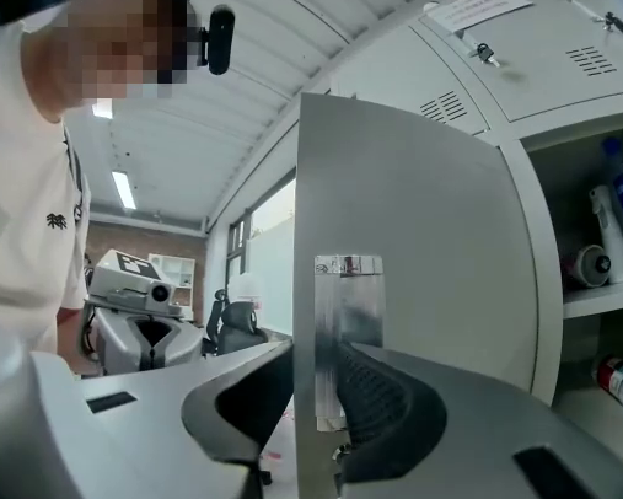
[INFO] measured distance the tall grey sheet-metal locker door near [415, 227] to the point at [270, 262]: 7 feet
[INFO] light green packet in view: false
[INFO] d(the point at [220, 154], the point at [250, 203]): 3 feet
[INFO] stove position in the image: not in this picture
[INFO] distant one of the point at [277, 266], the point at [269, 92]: the point at [277, 266]
